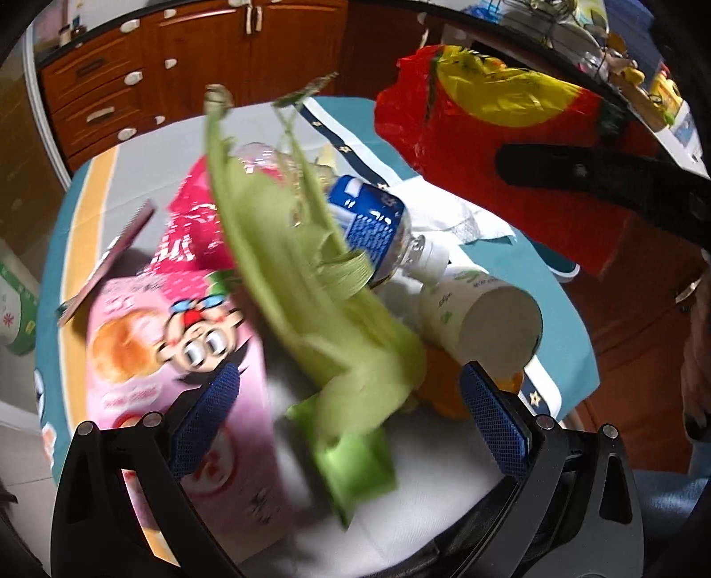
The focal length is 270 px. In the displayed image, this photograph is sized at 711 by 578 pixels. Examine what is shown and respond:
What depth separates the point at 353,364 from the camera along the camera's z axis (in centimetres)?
11.3

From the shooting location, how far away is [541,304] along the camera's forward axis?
25.4 centimetres

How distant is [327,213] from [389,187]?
177 millimetres

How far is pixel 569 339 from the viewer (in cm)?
23.7

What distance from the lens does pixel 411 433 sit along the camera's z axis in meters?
0.169

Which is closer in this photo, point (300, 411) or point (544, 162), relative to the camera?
point (544, 162)

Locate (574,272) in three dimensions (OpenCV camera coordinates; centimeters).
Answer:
(43.8, -3.0, 39.1)

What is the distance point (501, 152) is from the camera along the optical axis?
92 millimetres

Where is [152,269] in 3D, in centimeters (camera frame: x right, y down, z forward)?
(-15.6, -1.5, 17.8)

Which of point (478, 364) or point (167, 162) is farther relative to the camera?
point (167, 162)

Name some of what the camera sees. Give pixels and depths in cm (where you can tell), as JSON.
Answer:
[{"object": "pink snack box", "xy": [178, 338], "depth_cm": 12.5}, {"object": "white cup", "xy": [485, 320], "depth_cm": 12.9}, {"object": "blue-labelled water bottle", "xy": [369, 218]}]

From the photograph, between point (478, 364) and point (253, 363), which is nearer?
point (478, 364)

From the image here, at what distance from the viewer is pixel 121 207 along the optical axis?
0.225 m

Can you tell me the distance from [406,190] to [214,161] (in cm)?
20.4

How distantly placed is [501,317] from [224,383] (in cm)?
13.4

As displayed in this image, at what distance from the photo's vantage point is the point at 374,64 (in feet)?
2.576

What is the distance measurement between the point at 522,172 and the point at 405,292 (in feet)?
0.493

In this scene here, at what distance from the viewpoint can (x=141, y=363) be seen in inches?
4.42
